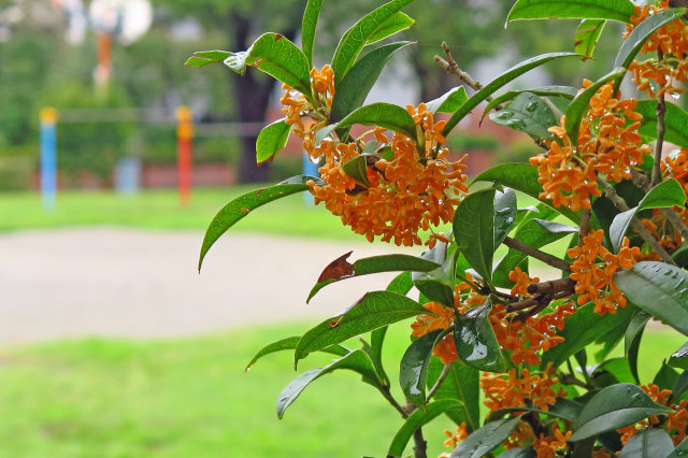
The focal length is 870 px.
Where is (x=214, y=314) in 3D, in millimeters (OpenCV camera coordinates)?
(-523, 345, 3510)

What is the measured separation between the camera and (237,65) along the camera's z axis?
0.37 meters

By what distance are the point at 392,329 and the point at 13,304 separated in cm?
165

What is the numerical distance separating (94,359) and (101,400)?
46cm

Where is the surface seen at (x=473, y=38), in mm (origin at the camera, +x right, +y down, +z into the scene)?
(1351, -1991, 9062)

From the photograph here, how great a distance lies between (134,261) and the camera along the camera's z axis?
473 cm

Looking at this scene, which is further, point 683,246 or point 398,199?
point 683,246

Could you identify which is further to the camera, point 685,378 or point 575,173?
point 685,378

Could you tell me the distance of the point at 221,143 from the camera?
1212cm

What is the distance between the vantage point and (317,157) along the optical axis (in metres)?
0.40

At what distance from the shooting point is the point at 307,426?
2.13 metres

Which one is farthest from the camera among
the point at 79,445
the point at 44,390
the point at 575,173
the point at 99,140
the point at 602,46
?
the point at 99,140

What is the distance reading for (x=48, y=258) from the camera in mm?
4832

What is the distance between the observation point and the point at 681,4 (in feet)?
1.44

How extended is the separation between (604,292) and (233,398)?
2094mm

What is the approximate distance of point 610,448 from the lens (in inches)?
18.7

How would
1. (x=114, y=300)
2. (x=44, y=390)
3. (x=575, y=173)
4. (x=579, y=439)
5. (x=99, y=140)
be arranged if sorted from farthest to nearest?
(x=99, y=140)
(x=114, y=300)
(x=44, y=390)
(x=579, y=439)
(x=575, y=173)

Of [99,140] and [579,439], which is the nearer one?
[579,439]

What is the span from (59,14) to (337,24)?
6.26 meters

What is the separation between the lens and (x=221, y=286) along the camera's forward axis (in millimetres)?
4070

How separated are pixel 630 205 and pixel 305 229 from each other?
5238 mm

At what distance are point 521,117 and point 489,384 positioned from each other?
0.16 m

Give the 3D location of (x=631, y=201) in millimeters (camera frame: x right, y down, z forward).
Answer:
(161, -15, 487)
